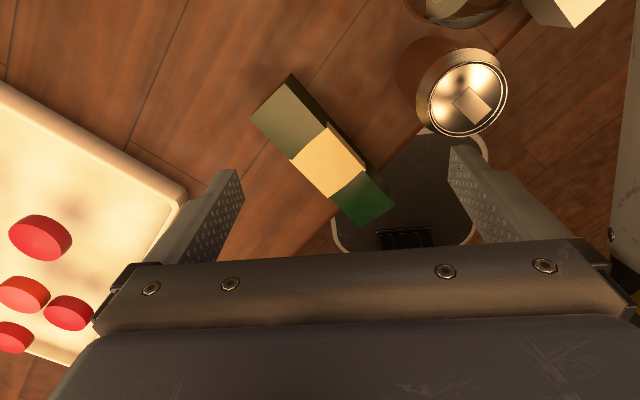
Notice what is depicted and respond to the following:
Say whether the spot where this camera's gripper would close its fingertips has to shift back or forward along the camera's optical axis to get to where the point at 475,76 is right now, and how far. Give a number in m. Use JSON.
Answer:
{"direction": "forward", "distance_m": 0.032}

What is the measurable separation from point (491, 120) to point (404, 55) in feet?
0.352

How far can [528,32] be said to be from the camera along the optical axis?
2.994ft

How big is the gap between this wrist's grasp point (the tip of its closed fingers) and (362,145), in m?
0.195

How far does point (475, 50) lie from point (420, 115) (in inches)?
1.99

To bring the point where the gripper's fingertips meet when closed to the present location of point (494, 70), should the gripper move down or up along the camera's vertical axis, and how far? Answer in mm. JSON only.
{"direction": "up", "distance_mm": 68}

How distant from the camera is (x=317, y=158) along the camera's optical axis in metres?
0.307

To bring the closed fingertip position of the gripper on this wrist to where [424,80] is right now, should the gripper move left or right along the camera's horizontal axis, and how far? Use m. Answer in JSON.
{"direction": "right", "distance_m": 0.060}

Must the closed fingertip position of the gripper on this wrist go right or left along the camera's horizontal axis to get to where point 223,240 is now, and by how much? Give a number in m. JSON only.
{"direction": "left", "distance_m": 0.056}

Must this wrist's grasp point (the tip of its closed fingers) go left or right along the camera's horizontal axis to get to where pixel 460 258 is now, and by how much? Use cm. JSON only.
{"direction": "right", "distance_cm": 2.2}

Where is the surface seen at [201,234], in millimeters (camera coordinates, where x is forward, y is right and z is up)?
(122, -47, -14)

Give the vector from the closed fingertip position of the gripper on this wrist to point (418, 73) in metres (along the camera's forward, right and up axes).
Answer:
(0.056, 0.059, 0.077)

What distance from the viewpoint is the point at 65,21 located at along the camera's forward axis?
29.4 centimetres

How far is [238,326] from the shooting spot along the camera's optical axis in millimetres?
66

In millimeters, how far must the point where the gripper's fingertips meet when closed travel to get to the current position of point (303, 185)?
220

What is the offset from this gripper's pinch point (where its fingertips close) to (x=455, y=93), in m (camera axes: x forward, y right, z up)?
(0.038, 0.078, 0.056)

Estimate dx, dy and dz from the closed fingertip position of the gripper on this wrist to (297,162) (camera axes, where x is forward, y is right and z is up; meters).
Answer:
(0.147, -0.034, 0.024)

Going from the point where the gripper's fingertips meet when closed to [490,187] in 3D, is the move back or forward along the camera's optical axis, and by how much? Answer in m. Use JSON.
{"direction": "back", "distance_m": 0.047}

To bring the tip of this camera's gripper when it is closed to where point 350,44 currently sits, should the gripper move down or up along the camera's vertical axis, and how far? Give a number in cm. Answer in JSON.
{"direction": "up", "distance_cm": 13.5}

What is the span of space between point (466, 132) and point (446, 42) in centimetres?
7.2
